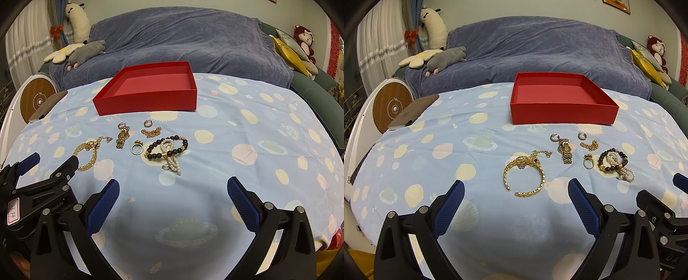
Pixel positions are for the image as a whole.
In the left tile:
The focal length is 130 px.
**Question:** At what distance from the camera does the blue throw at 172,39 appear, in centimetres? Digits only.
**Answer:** 94.6

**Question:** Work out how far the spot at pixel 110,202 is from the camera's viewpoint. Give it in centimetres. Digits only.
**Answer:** 9.0

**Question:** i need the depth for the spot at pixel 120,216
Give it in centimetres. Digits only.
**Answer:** 14.2

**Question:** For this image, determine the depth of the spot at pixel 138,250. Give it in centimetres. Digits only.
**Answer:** 11.3

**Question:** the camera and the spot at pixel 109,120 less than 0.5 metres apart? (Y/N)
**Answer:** Y.

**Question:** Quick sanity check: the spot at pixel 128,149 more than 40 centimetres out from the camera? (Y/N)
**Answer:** N.

